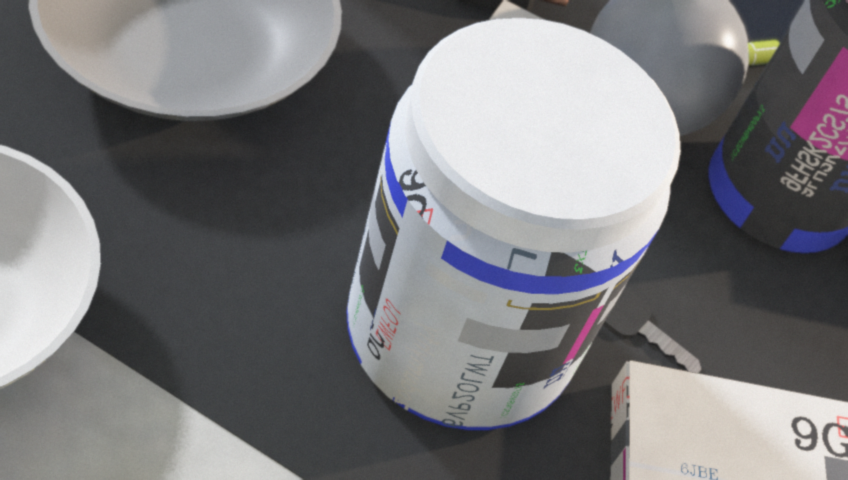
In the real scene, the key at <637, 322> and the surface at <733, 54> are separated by 4.5 inches, point to point.
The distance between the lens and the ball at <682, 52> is 18.1 inches.
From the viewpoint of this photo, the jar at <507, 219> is 12.4 inches away.
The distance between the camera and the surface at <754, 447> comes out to 16.1 inches.
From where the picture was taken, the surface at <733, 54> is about 18.4 inches away.
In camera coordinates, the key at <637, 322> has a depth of 17.6 inches.
